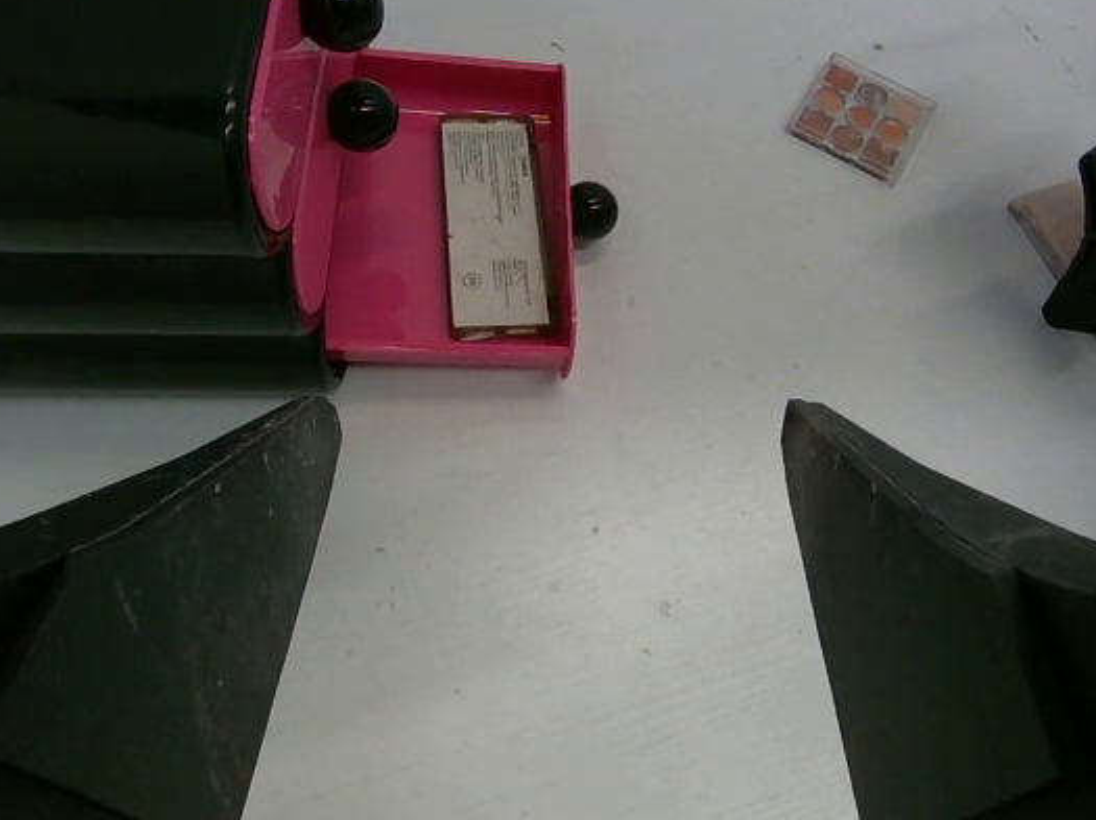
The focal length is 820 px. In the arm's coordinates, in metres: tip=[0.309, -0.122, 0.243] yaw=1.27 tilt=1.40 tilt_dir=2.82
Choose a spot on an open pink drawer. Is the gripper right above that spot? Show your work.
Open pink drawer: at (403, 330)
Where the gripper would land: (517, 631)
Offset right in the picture ≈ -0.061 m
Offset up in the picture ≈ 0.131 m
Picture right, in the arm's axes = (cos(yaw), sin(yaw)) = (cos(1.27), sin(1.27)) = (0.296, 0.955)
Picture up, in the arm's axes = (-sin(yaw), cos(yaw)) = (-0.955, 0.296)
Move = offset right * picture right + offset up * picture up = -0.061 * (0.296, 0.955) + 0.131 * (-0.955, 0.296) = (-0.143, -0.019) m
Target = tip + move = (0.309, -0.122) + (-0.143, -0.019) = (0.166, -0.141) m
Distance to move = sqrt((-0.143)^2 + (-0.019)^2) = 0.144 m
Lined up (within 0.02 m)? 0.144 >= 0.02, so no
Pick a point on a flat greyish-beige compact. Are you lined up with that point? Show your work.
Flat greyish-beige compact: at (497, 226)
Where the gripper would land: (517, 631)
Offset right in the picture ≈ -0.019 m
Offset up in the picture ≈ 0.188 m
Picture right, in the arm's axes = (cos(yaw), sin(yaw)) = (cos(1.27), sin(1.27)) = (0.296, 0.955)
Picture up, in the arm's axes = (-sin(yaw), cos(yaw)) = (-0.955, 0.296)
Move = offset right * picture right + offset up * picture up = -0.019 * (0.296, 0.955) + 0.188 * (-0.955, 0.296) = (-0.185, 0.038) m
Target = tip + move = (0.309, -0.122) + (-0.185, 0.038) = (0.124, -0.084) m
Distance to move = sqrt((-0.185)^2 + 0.038^2) = 0.189 m
Lined up (within 0.02 m)? 0.189 >= 0.02, so no
